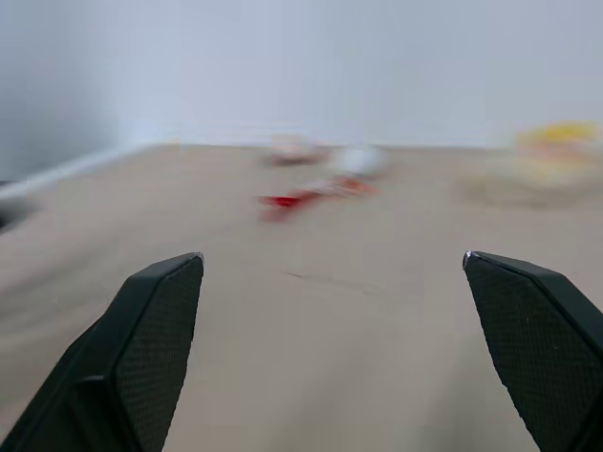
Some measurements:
<question>What's the distance from my viewpoint to pixel (102,37)? Use inches. Roughly is fine.</question>
<answer>31</answer>
<question>Along the viewing direction, how far away is pixel (98,82)? Use inches. Roughly is fine.</question>
<answer>33</answer>
<question>What's the range from the camera to pixel (150,69)? Use inches. Roughly is fine.</question>
<answer>31</answer>
<question>Measured from the camera, is pixel (97,75) farther than pixel (289,285)?</question>
<answer>Yes</answer>
<question>Estimate depth: pixel (36,62). Use inches. Roughly is fine.</question>
<answer>35</answer>
<question>Estimate depth: pixel (33,53). Use inches. Roughly is fine.</question>
<answer>35</answer>
<question>What's the length of the vector from pixel (98,82) to pixel (36,62)? Use inches. Roughly is fine.</question>
<answer>7</answer>
